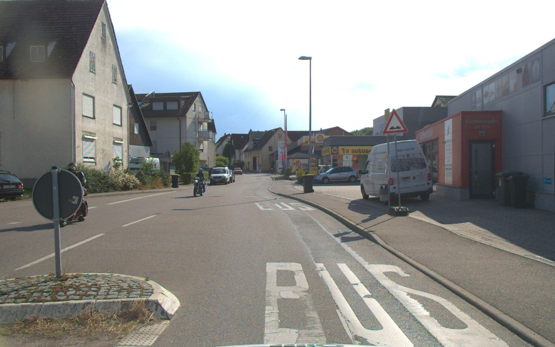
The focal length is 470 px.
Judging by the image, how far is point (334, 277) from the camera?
22.5 ft

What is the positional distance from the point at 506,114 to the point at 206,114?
2264 inches

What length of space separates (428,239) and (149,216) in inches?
363

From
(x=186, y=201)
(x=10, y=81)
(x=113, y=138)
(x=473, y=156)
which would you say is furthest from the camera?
(x=113, y=138)

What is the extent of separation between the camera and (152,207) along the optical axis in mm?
19263

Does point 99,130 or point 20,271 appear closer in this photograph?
point 20,271

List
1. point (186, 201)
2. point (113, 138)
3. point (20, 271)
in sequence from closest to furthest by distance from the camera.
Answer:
1. point (20, 271)
2. point (186, 201)
3. point (113, 138)

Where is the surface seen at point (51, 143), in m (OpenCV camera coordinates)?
(-13.88, -1.54, 28.15)

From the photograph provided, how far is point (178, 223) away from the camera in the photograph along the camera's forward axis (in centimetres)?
1348

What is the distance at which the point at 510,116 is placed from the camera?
16635 millimetres

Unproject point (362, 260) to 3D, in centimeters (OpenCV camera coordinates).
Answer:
(140, 148, 811)

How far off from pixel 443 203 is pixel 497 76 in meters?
5.22

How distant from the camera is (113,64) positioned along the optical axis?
114 feet

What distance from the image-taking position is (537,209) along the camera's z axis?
43.7 ft

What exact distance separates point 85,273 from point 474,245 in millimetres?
7183

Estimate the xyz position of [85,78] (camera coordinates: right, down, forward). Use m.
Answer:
(-12.63, -5.66, 30.08)

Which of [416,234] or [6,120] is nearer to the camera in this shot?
[416,234]

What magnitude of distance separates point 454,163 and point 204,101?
58.6 m

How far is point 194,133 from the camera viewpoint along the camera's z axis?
6957 centimetres

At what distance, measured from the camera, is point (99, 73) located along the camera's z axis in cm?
3236

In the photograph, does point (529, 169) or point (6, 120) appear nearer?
point (529, 169)

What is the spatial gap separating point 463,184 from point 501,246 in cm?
871

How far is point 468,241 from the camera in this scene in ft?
32.2
